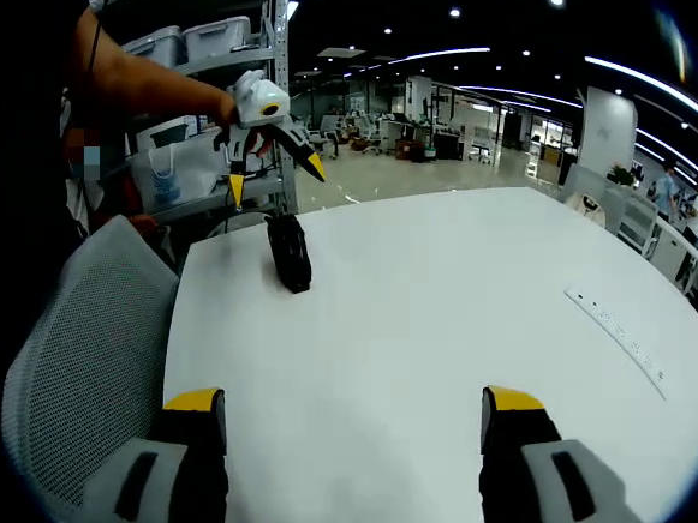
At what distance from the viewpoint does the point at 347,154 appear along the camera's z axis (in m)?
4.764

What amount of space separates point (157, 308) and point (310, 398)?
280 millimetres

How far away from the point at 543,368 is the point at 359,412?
0.217 meters

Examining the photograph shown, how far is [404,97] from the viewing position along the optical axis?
5.005 metres

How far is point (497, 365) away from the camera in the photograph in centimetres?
22.6

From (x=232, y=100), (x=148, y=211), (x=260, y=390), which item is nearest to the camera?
(x=260, y=390)

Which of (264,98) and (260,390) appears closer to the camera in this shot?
(260,390)

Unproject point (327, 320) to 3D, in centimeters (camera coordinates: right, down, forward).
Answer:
(-2.6, 7.1, 29.6)

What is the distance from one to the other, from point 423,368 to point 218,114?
0.465 meters

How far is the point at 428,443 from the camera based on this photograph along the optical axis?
168mm

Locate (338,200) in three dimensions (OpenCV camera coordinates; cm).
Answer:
(-12.1, -67.1, 275.5)

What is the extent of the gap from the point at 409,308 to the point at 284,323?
0.509 ft

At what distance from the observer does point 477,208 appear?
593mm

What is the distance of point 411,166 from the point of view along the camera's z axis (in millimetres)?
4042

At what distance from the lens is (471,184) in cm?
334.2

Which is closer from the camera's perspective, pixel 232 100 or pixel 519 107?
pixel 232 100

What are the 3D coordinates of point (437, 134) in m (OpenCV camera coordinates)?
(1.719, -2.508, 4.331)

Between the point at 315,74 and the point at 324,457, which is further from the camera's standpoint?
the point at 315,74

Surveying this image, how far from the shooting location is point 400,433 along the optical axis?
179 millimetres

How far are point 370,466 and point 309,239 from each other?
378 mm

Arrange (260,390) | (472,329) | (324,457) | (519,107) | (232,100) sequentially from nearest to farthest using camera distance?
(324,457)
(260,390)
(472,329)
(232,100)
(519,107)

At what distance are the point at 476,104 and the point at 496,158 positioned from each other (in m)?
1.515

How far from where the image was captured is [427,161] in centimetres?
436.8
